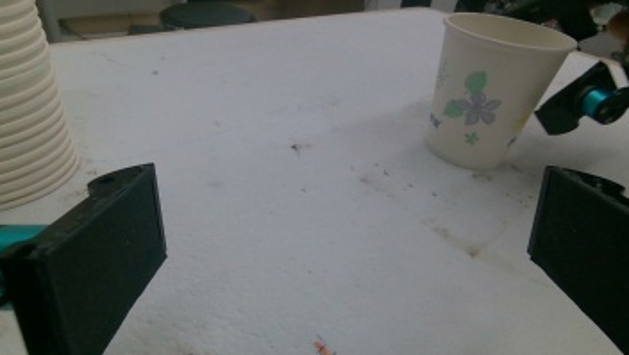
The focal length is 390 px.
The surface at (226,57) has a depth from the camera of 36.7 cm.
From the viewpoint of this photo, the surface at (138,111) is 26.2 cm away.
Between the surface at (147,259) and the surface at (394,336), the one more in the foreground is the surface at (147,259).
